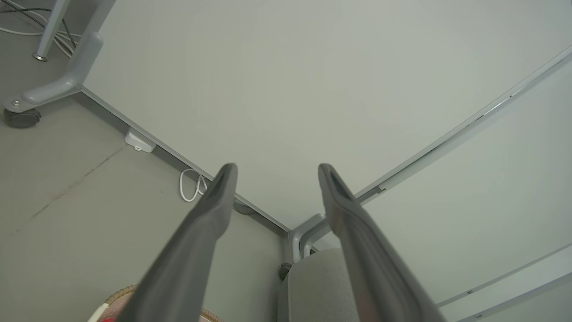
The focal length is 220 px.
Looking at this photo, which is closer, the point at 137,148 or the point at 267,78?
the point at 267,78

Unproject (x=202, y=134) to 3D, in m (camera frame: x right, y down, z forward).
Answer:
(-0.277, -0.063, 0.724)

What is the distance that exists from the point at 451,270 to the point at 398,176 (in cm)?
80.9

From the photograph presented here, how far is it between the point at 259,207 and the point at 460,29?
876mm

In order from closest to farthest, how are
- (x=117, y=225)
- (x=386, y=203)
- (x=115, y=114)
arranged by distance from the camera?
(x=117, y=225), (x=115, y=114), (x=386, y=203)

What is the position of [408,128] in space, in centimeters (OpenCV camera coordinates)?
(41.5, -8.5, 73.5)

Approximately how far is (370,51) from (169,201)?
764 millimetres

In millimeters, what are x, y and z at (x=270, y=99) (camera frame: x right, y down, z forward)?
(-48, -168, 671)

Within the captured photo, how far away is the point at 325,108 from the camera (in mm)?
690

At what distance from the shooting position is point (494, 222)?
97.7 centimetres

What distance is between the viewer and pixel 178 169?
0.82 meters

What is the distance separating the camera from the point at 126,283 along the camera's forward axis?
0.48 metres

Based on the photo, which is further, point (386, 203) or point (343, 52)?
point (386, 203)

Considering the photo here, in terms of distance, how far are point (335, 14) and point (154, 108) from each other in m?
0.59

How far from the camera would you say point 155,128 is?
70.7cm

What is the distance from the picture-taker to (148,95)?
65.1 cm

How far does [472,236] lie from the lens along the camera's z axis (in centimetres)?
102.4

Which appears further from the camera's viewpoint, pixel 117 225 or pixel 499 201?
pixel 499 201

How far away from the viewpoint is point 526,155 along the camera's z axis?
789mm

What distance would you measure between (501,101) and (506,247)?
0.89 m

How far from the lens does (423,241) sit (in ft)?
3.40

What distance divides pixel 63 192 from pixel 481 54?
1.17 meters

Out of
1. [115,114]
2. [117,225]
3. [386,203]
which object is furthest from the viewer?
[386,203]
